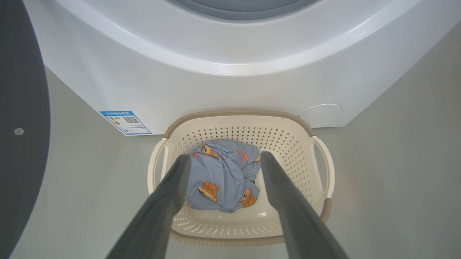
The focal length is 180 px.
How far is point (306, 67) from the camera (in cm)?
27.5
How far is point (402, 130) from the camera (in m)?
0.496
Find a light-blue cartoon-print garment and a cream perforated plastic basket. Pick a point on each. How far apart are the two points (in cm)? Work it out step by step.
Light-blue cartoon-print garment: pixel (223, 179), depth ~ 37.4 cm
Cream perforated plastic basket: pixel (241, 114), depth ~ 35.9 cm
Offset across the image ~ 14.2 cm
Depth offset = 37.4 - 35.9 = 1.5 cm
Straight-line distance = sqrt(offset across the image**2 + depth offset**2) = sqrt(14.2**2 + 1.5**2) = 14.3 cm
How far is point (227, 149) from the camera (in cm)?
39.6
